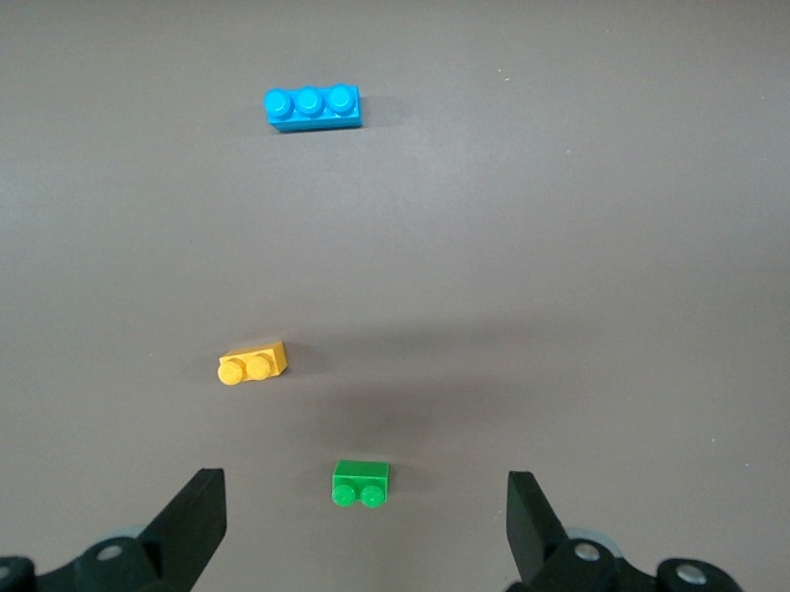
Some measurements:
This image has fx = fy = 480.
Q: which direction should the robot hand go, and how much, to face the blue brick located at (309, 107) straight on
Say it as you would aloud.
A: left by three inches / up by nine inches
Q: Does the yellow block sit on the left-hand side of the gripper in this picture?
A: yes
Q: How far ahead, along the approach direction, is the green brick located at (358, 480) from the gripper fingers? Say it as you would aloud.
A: fourteen inches
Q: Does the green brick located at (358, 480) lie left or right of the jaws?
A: left
